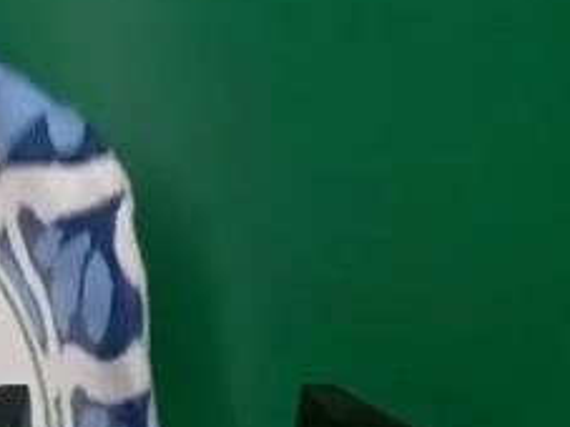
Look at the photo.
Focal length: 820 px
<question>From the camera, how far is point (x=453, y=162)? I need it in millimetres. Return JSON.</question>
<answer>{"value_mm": 159}</answer>
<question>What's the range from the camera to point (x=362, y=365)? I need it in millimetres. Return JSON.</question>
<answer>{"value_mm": 152}</answer>
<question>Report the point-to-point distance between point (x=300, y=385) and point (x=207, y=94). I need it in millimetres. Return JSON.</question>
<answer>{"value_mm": 58}</answer>
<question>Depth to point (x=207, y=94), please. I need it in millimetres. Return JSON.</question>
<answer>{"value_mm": 162}</answer>
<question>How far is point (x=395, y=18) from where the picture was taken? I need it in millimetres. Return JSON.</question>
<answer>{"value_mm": 165}</answer>
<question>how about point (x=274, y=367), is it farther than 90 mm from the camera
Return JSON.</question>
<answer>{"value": true}</answer>
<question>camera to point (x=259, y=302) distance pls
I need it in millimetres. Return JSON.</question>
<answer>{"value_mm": 154}</answer>
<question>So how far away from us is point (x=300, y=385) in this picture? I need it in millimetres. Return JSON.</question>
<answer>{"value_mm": 150}</answer>
